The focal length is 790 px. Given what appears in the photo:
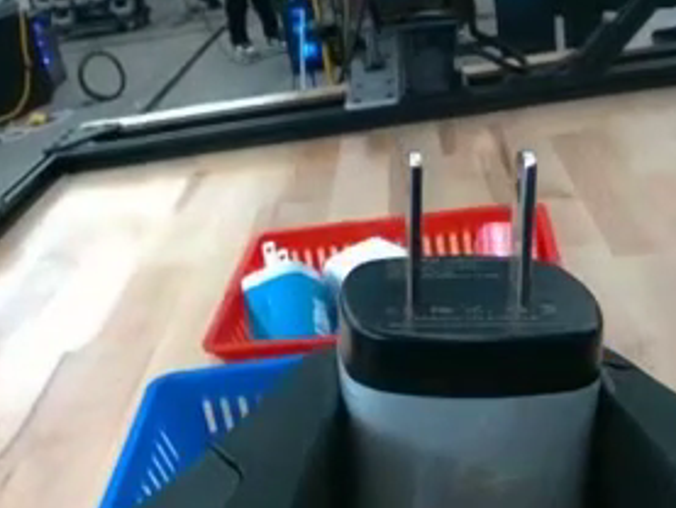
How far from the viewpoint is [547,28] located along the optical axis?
1.01m

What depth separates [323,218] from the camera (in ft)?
1.88

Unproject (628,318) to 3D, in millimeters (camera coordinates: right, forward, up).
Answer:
(148, 393, -33)

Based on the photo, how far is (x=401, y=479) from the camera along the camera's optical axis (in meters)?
0.09

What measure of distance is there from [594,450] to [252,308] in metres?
0.29

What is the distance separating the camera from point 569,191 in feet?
1.76

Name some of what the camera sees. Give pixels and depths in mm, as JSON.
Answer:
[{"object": "pale grey plug adapter", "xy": [469, 401], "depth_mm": 84}]

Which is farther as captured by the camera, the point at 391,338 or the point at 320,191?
the point at 320,191

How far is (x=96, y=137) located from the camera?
80.1 centimetres

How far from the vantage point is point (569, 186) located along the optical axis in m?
0.54

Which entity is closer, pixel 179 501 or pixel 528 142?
pixel 179 501

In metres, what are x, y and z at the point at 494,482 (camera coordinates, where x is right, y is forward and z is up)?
(0.017, 0.086, -0.025)

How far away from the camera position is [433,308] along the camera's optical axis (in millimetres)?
89

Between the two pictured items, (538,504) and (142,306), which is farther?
(142,306)

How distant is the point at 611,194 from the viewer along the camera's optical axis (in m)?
0.52

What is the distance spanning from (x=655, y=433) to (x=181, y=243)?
0.52 metres

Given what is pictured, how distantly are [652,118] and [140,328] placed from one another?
17.15 inches

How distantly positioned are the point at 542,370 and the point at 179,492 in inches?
1.54
